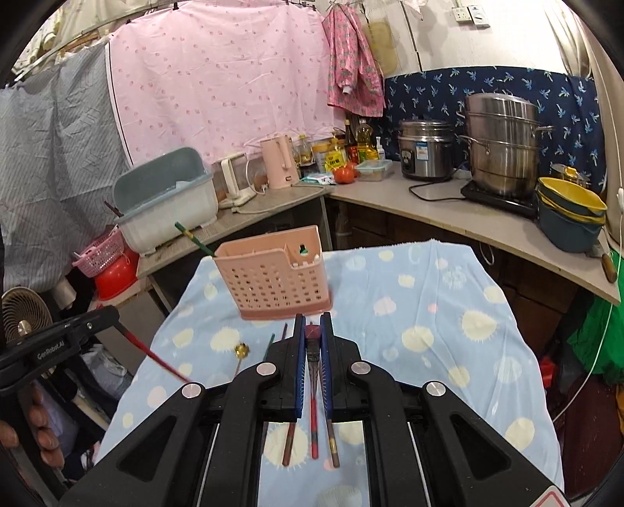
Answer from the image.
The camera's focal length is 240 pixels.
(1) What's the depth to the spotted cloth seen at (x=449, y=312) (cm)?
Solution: 35.4 cm
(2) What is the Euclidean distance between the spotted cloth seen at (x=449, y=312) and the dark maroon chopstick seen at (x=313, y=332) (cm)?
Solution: 33.4 cm
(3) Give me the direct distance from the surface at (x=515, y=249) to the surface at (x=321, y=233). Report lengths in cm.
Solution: 81.0 cm
